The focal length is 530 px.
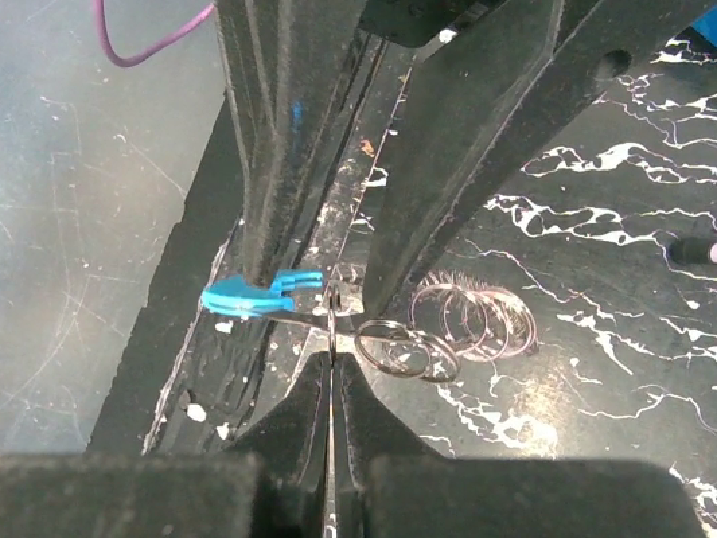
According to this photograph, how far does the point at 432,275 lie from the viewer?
41.9cm

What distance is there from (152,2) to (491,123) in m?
0.525

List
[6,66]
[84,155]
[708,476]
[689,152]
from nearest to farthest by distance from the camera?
1. [708,476]
2. [689,152]
3. [84,155]
4. [6,66]

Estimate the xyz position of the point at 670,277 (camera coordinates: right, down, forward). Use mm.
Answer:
(225, 7, 386)

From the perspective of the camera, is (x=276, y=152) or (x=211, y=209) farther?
(x=211, y=209)

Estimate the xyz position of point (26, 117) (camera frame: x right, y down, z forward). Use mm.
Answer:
(-339, -155, 529)

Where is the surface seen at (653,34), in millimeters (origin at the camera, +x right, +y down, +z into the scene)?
(54, -43, 100)

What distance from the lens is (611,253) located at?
39.7 cm

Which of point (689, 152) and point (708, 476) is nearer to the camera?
point (708, 476)

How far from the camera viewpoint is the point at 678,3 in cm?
9.6

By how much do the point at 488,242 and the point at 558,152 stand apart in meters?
0.088

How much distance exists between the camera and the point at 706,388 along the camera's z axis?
14.51 inches

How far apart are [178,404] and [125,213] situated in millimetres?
184

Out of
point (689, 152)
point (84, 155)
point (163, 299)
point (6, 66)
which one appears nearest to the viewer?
point (689, 152)

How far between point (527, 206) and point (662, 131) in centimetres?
11.2

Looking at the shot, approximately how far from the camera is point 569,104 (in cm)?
11.0

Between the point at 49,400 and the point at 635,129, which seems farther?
the point at 49,400

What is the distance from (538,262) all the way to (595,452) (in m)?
0.143

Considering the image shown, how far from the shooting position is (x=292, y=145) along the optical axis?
0.356 ft

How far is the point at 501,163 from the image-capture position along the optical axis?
0.117 metres

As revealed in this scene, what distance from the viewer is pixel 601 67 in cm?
10.5

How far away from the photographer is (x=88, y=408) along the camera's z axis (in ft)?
1.496

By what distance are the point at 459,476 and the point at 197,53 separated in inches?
21.24
